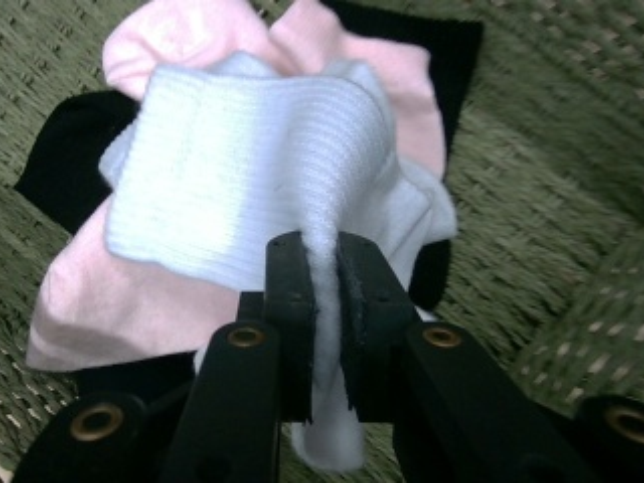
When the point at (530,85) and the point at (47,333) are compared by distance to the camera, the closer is the point at (47,333).
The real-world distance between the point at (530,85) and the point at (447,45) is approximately 1.6in.
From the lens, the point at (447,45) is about 7.4in away.
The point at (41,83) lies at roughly 7.9in from the camera.
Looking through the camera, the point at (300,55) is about 7.0in away.
